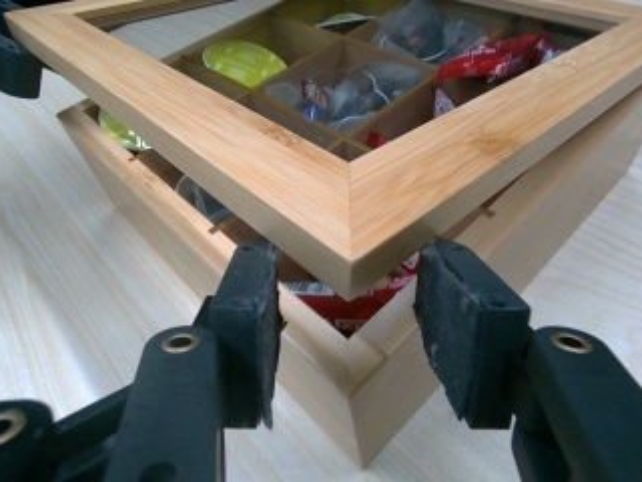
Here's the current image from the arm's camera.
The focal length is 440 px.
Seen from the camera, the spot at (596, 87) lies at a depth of 5.7 inches.
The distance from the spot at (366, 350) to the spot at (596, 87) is 4.5 inches.
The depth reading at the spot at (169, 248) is 8.2 inches.
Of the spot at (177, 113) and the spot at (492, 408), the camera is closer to the spot at (492, 408).
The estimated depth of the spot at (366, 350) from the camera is 4.8 inches.
